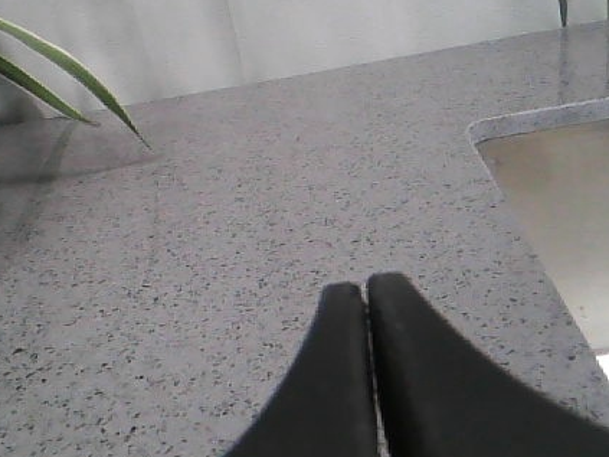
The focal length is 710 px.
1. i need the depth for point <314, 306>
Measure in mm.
around 322 mm
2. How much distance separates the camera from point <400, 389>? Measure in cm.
around 8.1 cm
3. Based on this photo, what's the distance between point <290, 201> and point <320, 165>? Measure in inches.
around 1.9 in
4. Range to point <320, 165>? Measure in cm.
around 45.6 cm
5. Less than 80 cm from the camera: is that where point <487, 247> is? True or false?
true
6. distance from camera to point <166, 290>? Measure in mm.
around 359 mm
